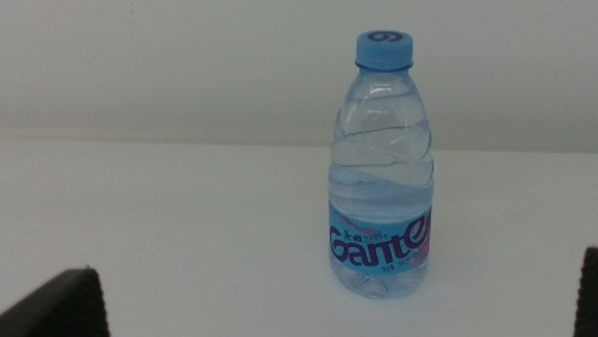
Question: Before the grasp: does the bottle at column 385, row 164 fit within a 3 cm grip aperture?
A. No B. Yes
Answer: A.

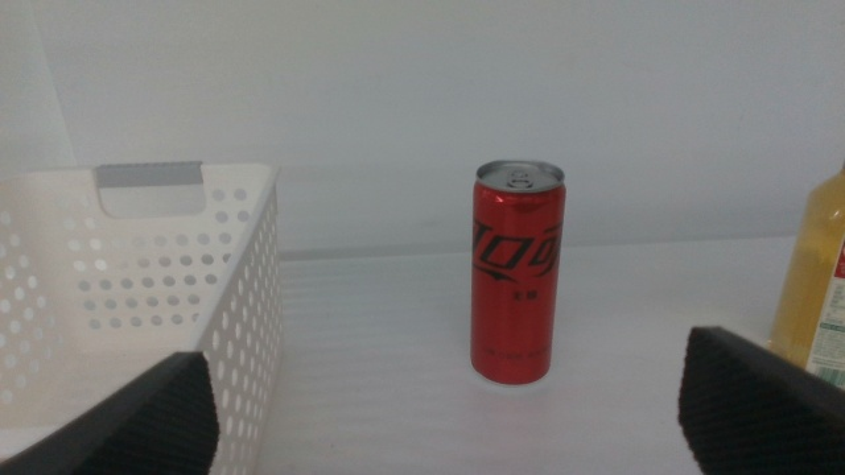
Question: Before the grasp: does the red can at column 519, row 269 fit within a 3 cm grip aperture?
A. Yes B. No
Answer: B.

